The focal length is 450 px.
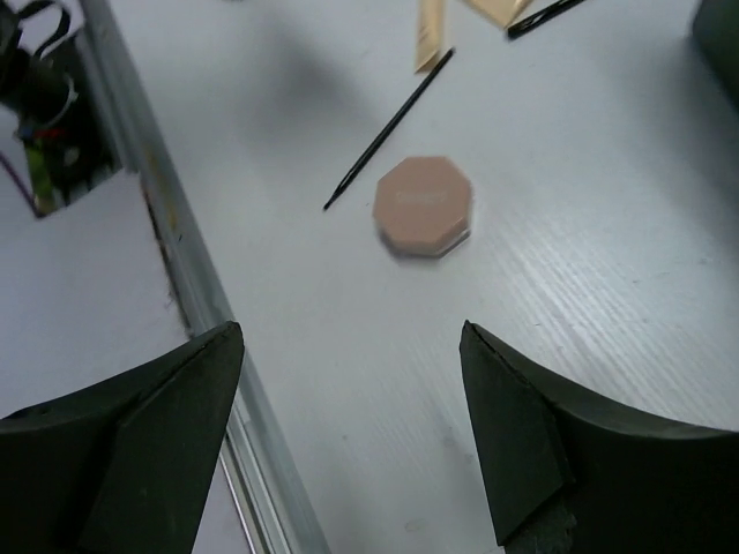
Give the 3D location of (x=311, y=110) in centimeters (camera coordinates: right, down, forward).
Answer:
(-5.0, -14.9, 38.7)

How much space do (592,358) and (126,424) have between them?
0.841ft

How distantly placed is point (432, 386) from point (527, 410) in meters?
0.21

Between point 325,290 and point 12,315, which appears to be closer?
point 325,290

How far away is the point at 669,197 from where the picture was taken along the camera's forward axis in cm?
27.6

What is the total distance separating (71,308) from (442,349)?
34.1 cm

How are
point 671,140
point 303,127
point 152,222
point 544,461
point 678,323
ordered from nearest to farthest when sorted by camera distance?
point 544,461 → point 678,323 → point 671,140 → point 303,127 → point 152,222

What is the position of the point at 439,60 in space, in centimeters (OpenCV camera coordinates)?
(5.5, -17.7, 35.7)

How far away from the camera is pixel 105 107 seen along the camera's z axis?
47.5 cm

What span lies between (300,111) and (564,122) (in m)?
0.21

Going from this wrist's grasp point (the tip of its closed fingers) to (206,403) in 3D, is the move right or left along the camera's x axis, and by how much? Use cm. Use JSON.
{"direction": "left", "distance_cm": 3.6}

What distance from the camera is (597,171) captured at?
29.4cm

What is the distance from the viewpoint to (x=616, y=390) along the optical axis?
257 mm

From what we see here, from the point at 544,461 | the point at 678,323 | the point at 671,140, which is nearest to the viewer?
the point at 544,461

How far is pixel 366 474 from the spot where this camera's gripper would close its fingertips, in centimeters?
17.5

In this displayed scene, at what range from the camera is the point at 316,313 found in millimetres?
332

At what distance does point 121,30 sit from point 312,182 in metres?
0.35

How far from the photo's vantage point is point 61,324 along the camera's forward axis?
0.41m

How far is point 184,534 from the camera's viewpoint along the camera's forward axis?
10.4 centimetres

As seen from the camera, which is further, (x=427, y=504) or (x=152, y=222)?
(x=152, y=222)

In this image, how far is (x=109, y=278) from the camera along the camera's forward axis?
0.40m

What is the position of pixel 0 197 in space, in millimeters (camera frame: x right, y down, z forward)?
(-405, -94, 490)

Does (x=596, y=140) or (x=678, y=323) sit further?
(x=596, y=140)

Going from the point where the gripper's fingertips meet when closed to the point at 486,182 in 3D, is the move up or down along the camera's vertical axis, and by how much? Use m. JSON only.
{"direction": "up", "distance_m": 0.087}

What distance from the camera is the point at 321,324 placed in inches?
12.93

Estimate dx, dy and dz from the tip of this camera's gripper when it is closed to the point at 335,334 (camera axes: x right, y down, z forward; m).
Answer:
(-0.018, 0.019, 0.173)

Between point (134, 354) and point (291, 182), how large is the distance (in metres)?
0.19
